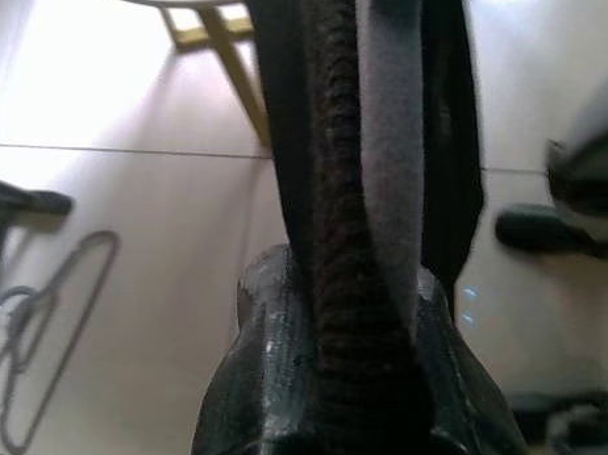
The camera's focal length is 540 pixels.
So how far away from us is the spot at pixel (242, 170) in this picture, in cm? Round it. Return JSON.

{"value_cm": 88}

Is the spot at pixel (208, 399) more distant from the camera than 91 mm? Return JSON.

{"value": false}

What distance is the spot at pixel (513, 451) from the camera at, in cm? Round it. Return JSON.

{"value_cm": 6}

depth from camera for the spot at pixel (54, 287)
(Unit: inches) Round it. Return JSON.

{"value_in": 35}

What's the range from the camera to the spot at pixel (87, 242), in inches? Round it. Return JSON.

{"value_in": 35}

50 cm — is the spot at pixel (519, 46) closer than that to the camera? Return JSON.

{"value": false}

